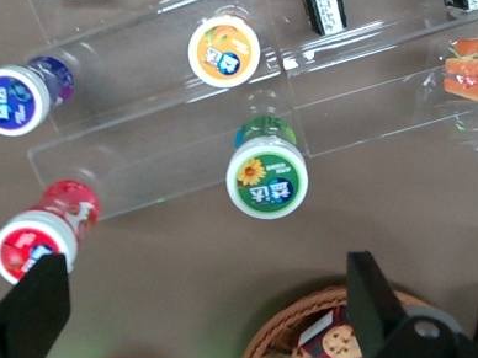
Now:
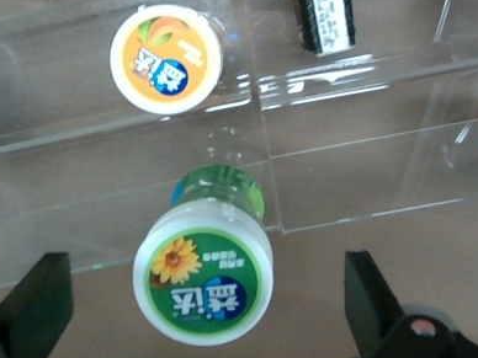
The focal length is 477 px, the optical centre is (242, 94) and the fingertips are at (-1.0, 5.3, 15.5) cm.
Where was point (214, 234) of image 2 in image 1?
[271, 154]
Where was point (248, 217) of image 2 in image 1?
[289, 144]
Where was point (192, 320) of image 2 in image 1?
[263, 204]
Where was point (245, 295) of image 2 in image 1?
[292, 188]
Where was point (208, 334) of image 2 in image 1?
[273, 211]
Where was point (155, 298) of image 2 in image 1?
[241, 194]
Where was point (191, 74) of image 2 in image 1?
[242, 60]
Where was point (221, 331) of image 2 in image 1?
[280, 209]
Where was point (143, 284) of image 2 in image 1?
[234, 187]
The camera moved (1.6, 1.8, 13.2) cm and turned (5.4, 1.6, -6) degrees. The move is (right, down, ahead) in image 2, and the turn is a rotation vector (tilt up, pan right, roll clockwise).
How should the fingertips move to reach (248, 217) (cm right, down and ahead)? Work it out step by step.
Match in image 1: (289, 144)
Lens distortion: small
Corrected for the turn = (289, 144) rotated by (-5.4, -1.6, 6) degrees = (268, 194)
Parallax in y = 194 − 217 = -23 px
Pixels from centre = 194 − 94 = 100 px
Depth = (focal length × move down − pixels from centre × move ahead) ÷ parallax = (477 × 1.8 − 100 × 13.2) ÷ (-23) = (858.6 − 1320) ÷ (-23) = -461.4 ÷ (-23) = 20.1 cm
Right of the camera = (x − centre x) × depth ÷ focal length = (248 − 242) × 20.1 ÷ 477 = 0.3 cm
Down from the camera = (y − centre y) × depth ÷ focal length = (217 − 94) × 20.1 ÷ 477 = 5.2 cm
From the fingertips = (right, down, depth) − fingertips = (0.3, 5.2, 20.1) − (-1.0, 5.3, 15.5) = (1.3, -0.1, 4.6) cm
Between the fingers? no
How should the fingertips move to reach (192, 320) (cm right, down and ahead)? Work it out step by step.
Match in image 1: (263, 204)
Lens distortion: small
Corrected for the turn = (263, 204) rotated by (-5.4, -1.6, 6) degrees = (236, 253)
Parallax in y = 253 − 320 = -67 px
Pixels from centre = 253 − 94 = 159 px
Depth = (focal length × move down − pixels from centre × move ahead) ÷ parallax = (477 × 1.8 − 159 × 13.2) ÷ (-67) = (858.6 − 2098.8) ÷ (-67) = -1240.2 ÷ (-67) = 18.5 cm
Right of the camera = (x − centre x) × depth ÷ focal length = (192 − 242) × 18.5 ÷ 477 = -1.9 cm
Down from the camera = (y − centre y) × depth ÷ focal length = (320 − 94) × 18.5 ÷ 477 = 8.8 cm
From the fingertips = (right, down, depth) − fingertips = (-1.9, 8.8, 18.5) − (-1.0, 5.3, 15.5) = (-0.9, 3.5, 3.0) cm
Between the fingers? no
